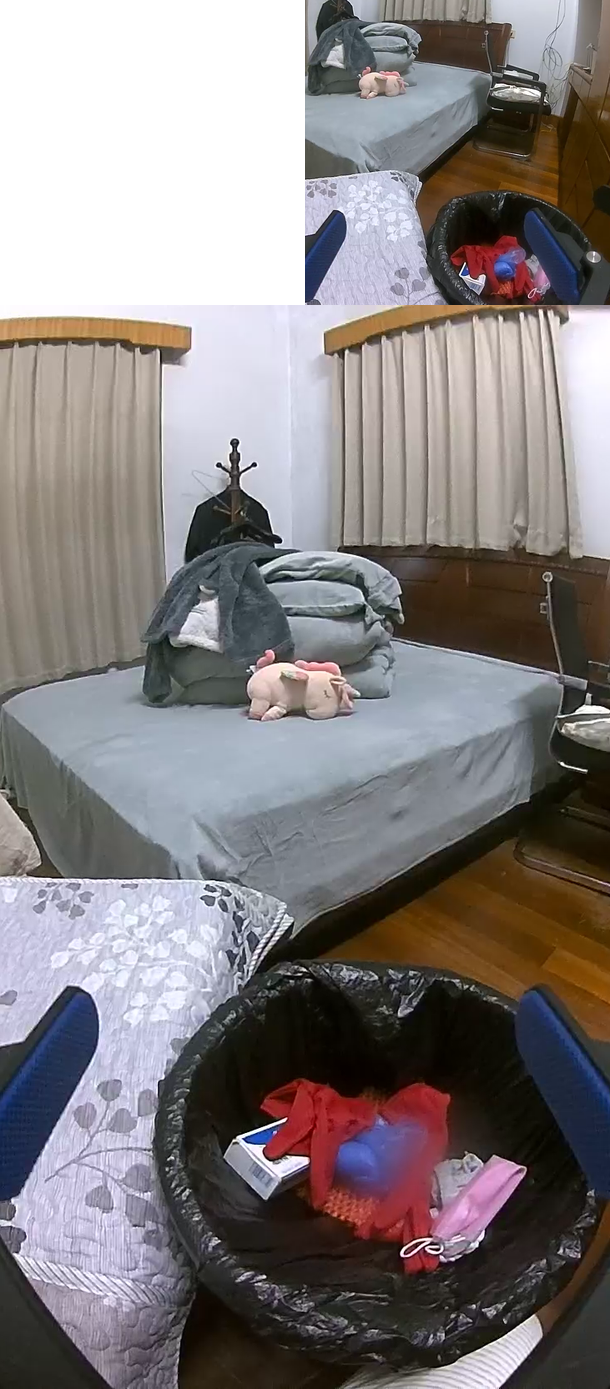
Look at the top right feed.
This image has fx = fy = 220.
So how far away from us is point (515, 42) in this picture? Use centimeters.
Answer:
218.4 cm
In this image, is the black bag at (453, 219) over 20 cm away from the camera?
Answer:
Yes
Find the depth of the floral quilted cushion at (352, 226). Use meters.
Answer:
0.399 m
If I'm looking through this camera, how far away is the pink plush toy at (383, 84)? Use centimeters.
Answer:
125.7 cm
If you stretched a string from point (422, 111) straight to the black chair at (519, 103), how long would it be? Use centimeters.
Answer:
73.9 cm
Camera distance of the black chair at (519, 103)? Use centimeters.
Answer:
151.4 cm
